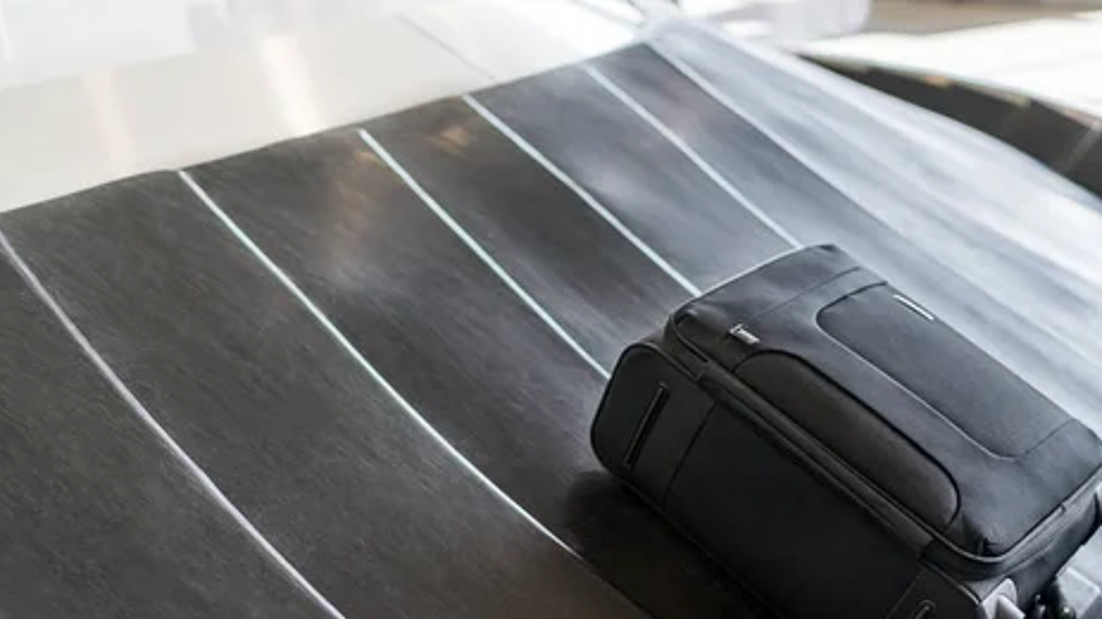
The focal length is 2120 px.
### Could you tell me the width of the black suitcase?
0.32 meters

